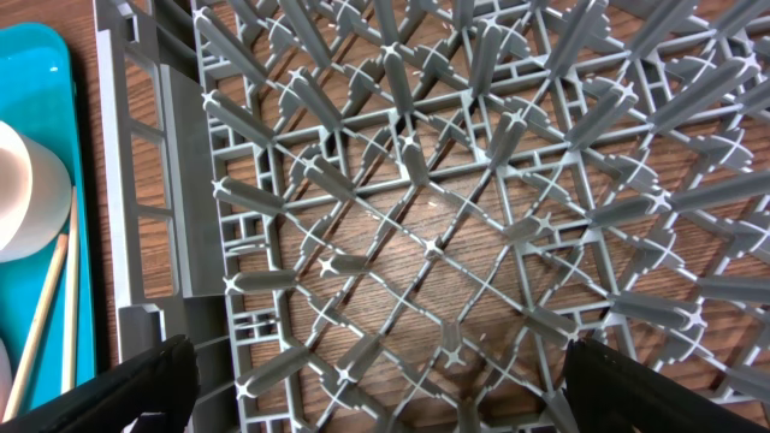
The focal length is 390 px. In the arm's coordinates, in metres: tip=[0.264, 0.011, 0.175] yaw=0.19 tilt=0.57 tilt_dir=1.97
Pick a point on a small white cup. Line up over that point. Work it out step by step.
Small white cup: pixel (36, 187)
Going straight down, the gripper lands at: (417, 297)
Offset right in the picture: about -0.278 m
Offset up in the picture: about 0.078 m
Picture right, in the arm's axes = (cos(yaw), sin(yaw)) = (cos(0.19), sin(0.19)) = (0.982, 0.189)
Picture up, in the arm's axes = (-sin(yaw), cos(yaw)) = (-0.189, 0.982)
Move = offset right * picture right + offset up * picture up = -0.278 * (0.982, 0.189) + 0.078 * (-0.189, 0.982) = (-0.288, 0.024) m
Target = tip + move = (0.264, 0.011) + (-0.288, 0.024) = (-0.024, 0.035) m
Distance to move = sqrt((-0.288)^2 + 0.024^2) = 0.289 m
Lined up already (within 0.02 m)? 0.289 >= 0.02, so no
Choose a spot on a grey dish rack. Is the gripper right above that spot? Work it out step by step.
Grey dish rack: pixel (170, 37)
Going straight down, the gripper lands at: (417, 297)
Offset right in the picture: about -0.174 m
Offset up in the picture: about 0.184 m
Picture right, in the arm's axes = (cos(yaw), sin(yaw)) = (cos(0.19), sin(0.19)) = (0.982, 0.189)
Picture up, in the arm's axes = (-sin(yaw), cos(yaw)) = (-0.189, 0.982)
Move = offset right * picture right + offset up * picture up = -0.174 * (0.982, 0.189) + 0.184 * (-0.189, 0.982) = (-0.206, 0.148) m
Target = tip + move = (0.264, 0.011) + (-0.206, 0.148) = (0.058, 0.159) m
Distance to move = sqrt((-0.206)^2 + 0.148^2) = 0.254 m
Lined up (within 0.02 m)? 0.254 >= 0.02, so no
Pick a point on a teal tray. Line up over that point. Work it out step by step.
Teal tray: pixel (36, 72)
Going straight down, the gripper lands at: (417, 297)
Offset right in the picture: about -0.345 m
Offset up in the picture: about 0.195 m
Picture right, in the arm's axes = (cos(yaw), sin(yaw)) = (cos(0.19), sin(0.19)) = (0.982, 0.189)
Picture up, in the arm's axes = (-sin(yaw), cos(yaw)) = (-0.189, 0.982)
Move = offset right * picture right + offset up * picture up = -0.345 * (0.982, 0.189) + 0.195 * (-0.189, 0.982) = (-0.376, 0.126) m
Target = tip + move = (0.264, 0.011) + (-0.376, 0.126) = (-0.112, 0.137) m
Distance to move = sqrt((-0.376)^2 + 0.126^2) = 0.397 m
Lined up already (within 0.02 m)? 0.397 >= 0.02, so no
